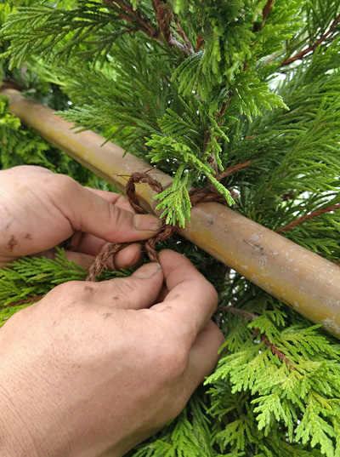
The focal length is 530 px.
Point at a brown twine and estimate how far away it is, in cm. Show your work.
Position in the image: (138, 209)
Opposite edges: (87, 279), (206, 187)
Size in the image = sqrt((206 - 87)^2 + (279 - 187)^2) = 150 px
Physical size: about 8.5 cm
Depth = focal length * physical size / size in the image = 530 * 8.5 / 150 = 30.0 cm
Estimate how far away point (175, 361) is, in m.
0.266
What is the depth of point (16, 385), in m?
0.249
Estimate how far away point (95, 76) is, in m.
0.323
